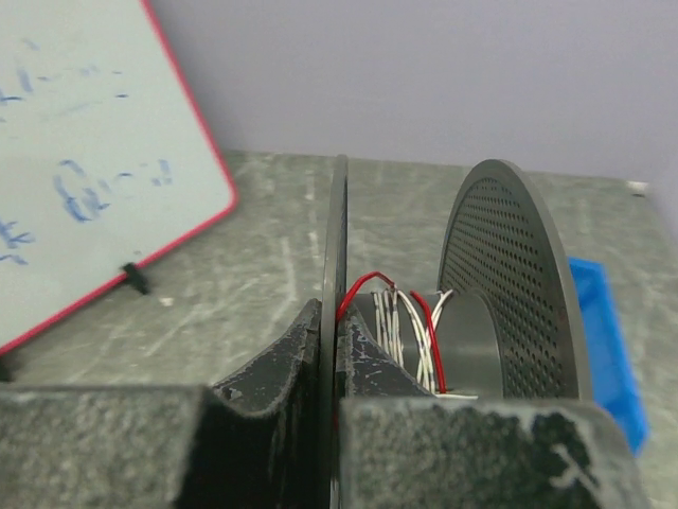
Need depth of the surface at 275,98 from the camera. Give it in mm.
654 millimeters.
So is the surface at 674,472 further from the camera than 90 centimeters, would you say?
No.
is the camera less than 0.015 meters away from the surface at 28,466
No.
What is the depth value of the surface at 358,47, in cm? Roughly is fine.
61 centimeters.
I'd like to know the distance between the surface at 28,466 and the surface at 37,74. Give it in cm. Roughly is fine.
52 centimeters.
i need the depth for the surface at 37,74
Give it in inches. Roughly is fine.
17 inches.
